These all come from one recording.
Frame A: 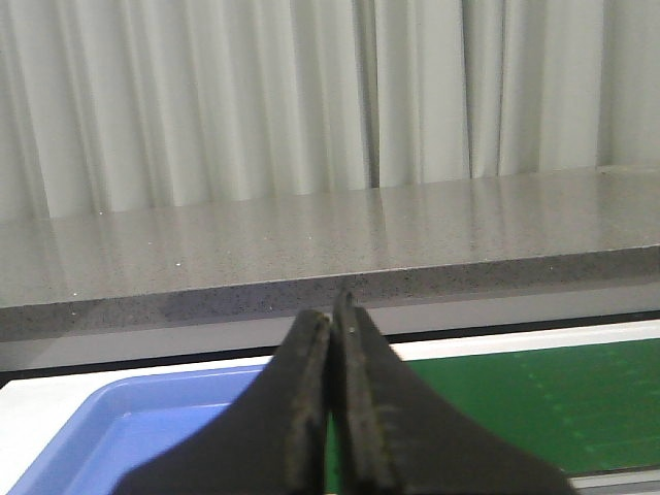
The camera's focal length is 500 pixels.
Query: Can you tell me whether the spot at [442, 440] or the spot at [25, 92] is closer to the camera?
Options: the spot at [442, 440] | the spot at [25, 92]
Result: the spot at [442, 440]
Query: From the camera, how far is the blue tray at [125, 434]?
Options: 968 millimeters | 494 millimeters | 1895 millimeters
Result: 494 millimeters
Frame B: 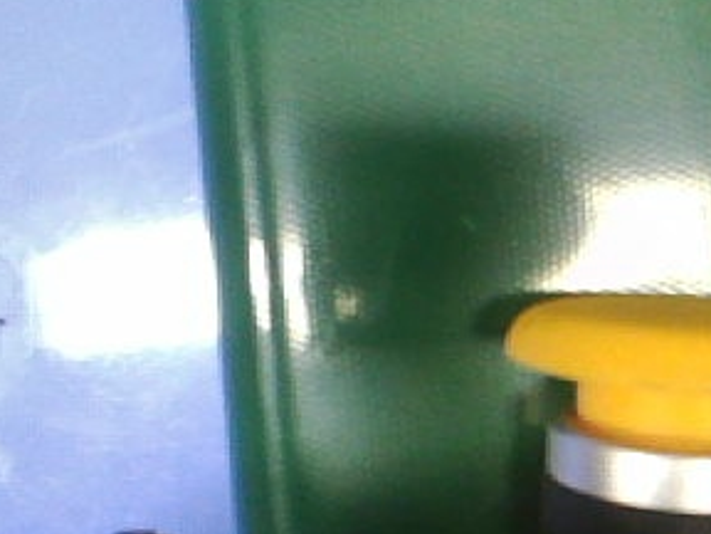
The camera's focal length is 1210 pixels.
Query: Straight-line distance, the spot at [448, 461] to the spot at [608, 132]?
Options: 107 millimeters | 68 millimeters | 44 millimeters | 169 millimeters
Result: 44 millimeters
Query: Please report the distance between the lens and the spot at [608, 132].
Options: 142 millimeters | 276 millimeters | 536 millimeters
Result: 142 millimeters
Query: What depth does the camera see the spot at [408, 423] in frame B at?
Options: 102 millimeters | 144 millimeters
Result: 144 millimeters
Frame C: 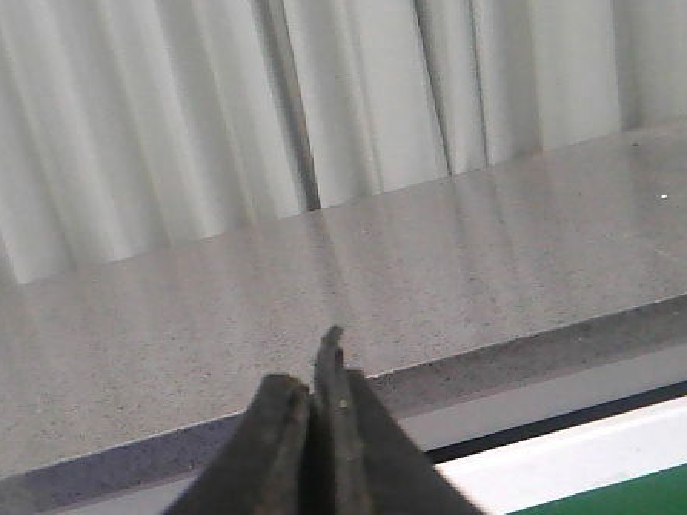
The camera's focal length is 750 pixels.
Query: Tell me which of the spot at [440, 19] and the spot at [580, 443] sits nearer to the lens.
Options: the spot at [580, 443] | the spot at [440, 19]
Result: the spot at [580, 443]
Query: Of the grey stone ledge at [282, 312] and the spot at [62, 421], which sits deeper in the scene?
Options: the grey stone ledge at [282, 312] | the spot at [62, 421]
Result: the grey stone ledge at [282, 312]
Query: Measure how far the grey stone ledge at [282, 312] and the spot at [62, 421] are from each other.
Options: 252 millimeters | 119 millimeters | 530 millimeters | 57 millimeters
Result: 252 millimeters
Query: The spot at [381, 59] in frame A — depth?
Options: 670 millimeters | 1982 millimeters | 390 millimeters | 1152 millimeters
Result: 1152 millimeters
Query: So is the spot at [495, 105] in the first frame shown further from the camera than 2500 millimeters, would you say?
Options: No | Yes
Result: No
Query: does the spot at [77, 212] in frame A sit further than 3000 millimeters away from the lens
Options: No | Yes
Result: No
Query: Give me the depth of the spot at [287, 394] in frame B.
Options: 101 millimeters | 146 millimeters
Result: 146 millimeters
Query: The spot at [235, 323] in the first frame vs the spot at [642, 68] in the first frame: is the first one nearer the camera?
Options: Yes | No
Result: Yes
